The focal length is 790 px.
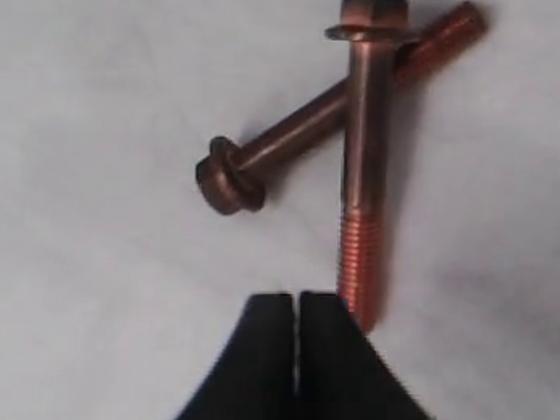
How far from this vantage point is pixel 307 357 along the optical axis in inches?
3.90

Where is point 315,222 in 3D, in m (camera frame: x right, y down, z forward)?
(0.009, 0.003, 0.197)

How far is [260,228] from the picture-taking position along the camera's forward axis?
203mm

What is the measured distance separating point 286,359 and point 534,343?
98 mm

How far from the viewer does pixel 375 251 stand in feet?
0.59

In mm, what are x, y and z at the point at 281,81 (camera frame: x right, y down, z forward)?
(0, -32, 198)

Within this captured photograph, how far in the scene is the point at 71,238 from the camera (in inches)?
8.89

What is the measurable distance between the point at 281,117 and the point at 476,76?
0.05 m

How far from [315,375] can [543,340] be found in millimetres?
99

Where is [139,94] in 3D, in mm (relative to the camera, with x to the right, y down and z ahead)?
(-38, -31, 215)

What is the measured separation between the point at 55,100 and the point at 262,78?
6.5 centimetres

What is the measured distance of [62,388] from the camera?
0.23 meters

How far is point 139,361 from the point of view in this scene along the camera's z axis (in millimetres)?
219

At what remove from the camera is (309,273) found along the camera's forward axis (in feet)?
0.65

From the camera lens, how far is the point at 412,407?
8.6 centimetres

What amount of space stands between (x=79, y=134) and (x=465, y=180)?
108mm

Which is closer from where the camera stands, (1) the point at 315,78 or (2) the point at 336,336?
(2) the point at 336,336

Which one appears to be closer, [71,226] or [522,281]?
[522,281]

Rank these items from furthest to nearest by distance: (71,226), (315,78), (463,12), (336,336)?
(71,226)
(315,78)
(463,12)
(336,336)

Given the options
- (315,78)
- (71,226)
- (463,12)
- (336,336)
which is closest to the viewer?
(336,336)

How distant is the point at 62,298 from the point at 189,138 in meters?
0.06

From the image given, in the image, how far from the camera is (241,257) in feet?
0.67
